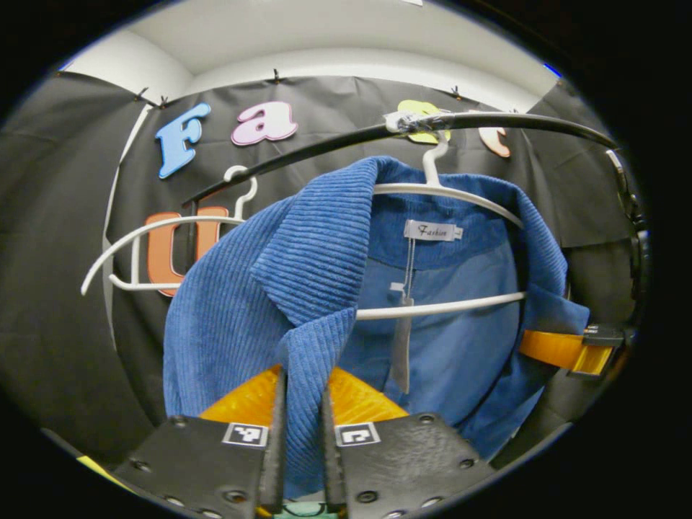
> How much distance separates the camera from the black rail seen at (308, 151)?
approx. 8.1 in
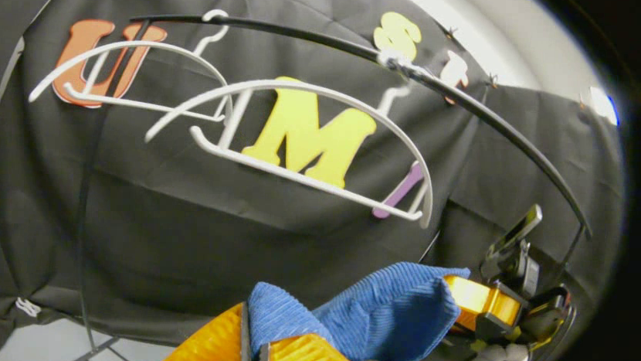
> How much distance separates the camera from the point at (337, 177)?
approx. 27.6 in
